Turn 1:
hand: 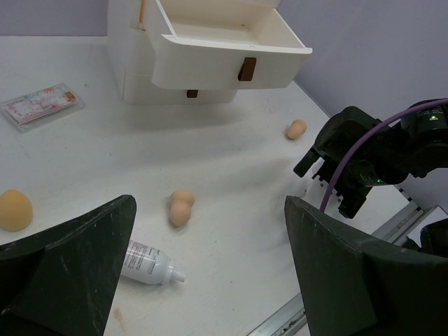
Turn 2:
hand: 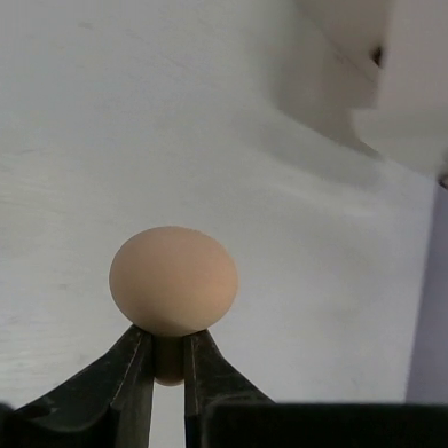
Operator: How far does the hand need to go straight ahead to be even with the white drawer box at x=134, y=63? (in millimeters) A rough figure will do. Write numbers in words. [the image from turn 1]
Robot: three hundred seventy-two millimetres
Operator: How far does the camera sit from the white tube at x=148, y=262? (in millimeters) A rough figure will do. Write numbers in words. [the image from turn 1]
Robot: three hundred forty-seven millimetres
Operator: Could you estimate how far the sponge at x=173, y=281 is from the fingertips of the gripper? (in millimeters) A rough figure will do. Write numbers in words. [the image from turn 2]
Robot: thirty millimetres
